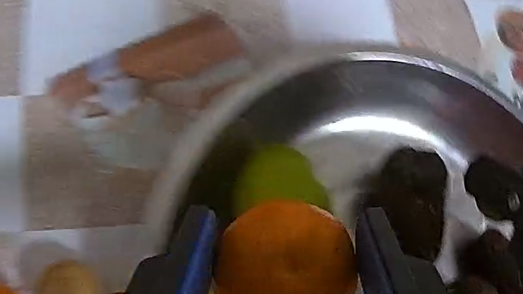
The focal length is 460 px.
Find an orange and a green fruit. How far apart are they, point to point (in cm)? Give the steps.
Orange: at (287, 261), depth: about 10.6 cm
Green fruit: at (279, 169), depth: about 17.8 cm
Gap in the image plane: about 1.1 cm
Depth gap = 17.8 - 10.6 = 7.2 cm
Distance = sqrt(gap in the image plane^2 + depth gap^2) = sqrt(1.1^2 + 7.2^2) = 7.3 cm
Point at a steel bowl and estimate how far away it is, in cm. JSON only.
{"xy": [346, 108], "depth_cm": 22.2}
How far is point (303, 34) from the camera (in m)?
0.240
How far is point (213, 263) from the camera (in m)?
0.112
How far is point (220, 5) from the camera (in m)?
0.232
